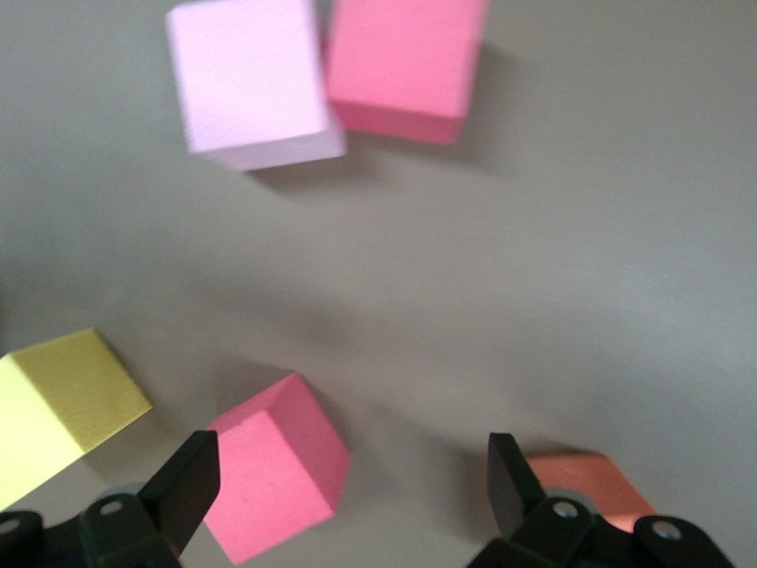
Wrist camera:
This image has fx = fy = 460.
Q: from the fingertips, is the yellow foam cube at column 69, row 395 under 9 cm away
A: No.
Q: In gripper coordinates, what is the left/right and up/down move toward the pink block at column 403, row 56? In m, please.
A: 0.019 m to the right, 0.156 m up.
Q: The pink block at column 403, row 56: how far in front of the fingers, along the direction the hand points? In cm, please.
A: About 3.9 cm.
